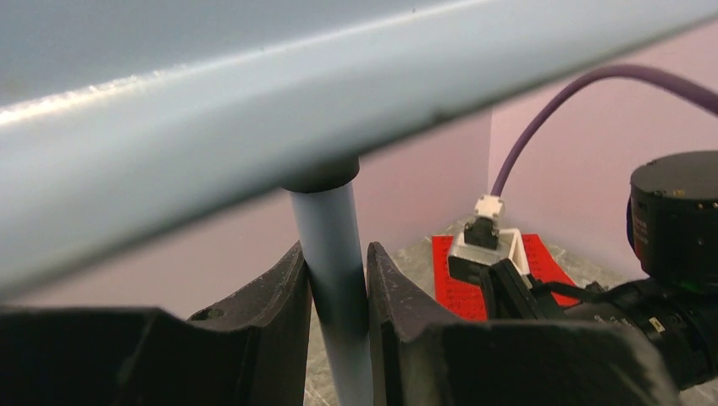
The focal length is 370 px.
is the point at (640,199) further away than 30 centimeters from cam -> Nope.
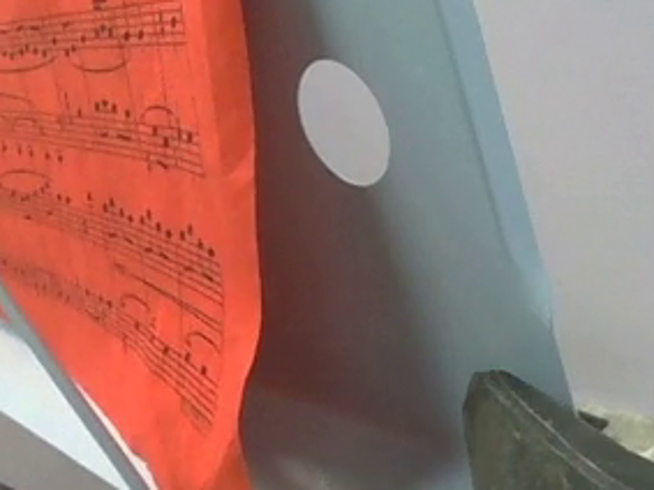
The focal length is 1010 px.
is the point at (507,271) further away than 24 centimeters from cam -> Nope.
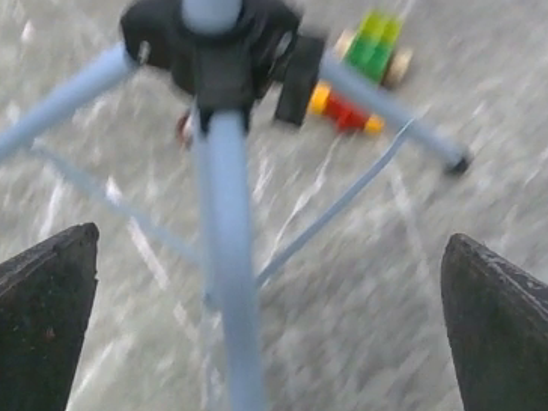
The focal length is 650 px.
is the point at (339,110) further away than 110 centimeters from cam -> Nope.
